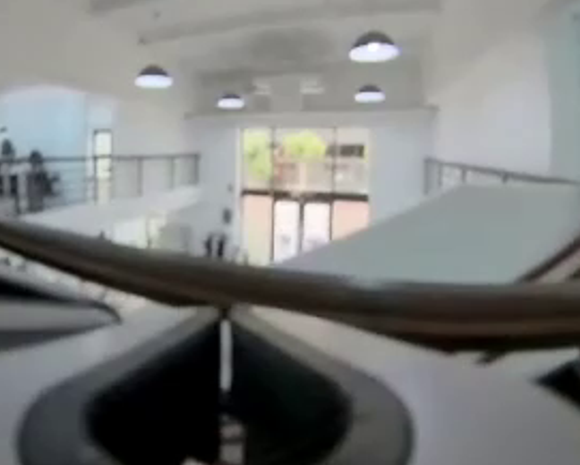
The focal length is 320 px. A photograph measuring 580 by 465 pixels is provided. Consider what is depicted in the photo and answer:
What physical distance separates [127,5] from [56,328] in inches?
227.82

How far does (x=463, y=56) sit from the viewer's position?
3902mm

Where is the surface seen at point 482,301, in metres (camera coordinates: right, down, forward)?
(0.227, 0.086, 0.376)

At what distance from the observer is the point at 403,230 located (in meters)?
1.91

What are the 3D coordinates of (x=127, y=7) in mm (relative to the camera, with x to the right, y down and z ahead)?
(-2552, -3593, 3936)

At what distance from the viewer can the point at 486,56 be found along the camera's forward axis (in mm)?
3171

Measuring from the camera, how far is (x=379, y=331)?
40.3 cm

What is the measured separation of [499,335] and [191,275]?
40.1 cm

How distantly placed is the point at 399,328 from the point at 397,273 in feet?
5.43

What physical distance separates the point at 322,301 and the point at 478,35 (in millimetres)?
4284

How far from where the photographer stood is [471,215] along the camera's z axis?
179.2 centimetres

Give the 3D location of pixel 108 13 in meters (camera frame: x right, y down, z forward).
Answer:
(-3.019, -3.656, 4.072)

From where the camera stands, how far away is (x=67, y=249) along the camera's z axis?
50.3 cm

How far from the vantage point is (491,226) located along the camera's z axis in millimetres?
1779

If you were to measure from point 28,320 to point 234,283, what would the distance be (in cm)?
33.6

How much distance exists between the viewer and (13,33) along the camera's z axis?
3.30m

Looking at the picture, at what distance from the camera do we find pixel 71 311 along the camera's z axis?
0.12 meters
